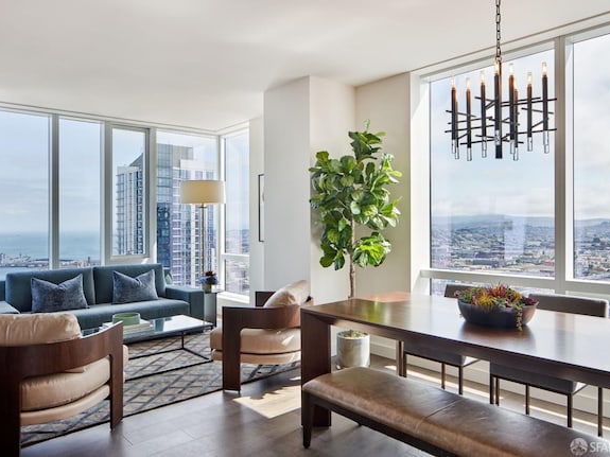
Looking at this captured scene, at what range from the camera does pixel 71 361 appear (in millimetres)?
2617

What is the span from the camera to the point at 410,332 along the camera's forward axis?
2214 mm

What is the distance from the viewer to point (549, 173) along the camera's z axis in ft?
12.2

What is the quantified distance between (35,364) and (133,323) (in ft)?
5.63

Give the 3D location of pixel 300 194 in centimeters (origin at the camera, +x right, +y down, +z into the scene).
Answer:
(-4, -34, 465)

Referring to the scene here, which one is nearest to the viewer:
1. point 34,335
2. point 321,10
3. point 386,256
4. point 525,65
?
point 34,335

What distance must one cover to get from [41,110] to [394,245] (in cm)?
451

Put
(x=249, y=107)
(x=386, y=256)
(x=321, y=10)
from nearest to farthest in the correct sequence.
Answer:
(x=321, y=10), (x=386, y=256), (x=249, y=107)

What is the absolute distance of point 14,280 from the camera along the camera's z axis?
4982mm

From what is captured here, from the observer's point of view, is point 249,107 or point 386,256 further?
point 249,107

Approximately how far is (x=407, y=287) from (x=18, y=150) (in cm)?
481

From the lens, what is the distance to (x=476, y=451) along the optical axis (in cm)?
188

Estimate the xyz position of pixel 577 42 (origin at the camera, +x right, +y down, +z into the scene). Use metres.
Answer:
(2.12, -1.45, 3.61)

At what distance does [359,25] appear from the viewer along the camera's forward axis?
342 centimetres

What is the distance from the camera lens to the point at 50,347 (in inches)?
100

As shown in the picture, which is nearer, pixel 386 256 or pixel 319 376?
pixel 319 376

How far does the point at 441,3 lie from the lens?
3.06 m

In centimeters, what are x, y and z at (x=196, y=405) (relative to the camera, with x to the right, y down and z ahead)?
(-79, 129, 335)

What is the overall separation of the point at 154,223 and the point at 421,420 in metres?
5.26

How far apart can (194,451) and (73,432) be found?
2.87 feet

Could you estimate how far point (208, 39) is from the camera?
3646 mm

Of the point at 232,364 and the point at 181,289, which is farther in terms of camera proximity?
the point at 181,289

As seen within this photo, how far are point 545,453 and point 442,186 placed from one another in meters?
3.10
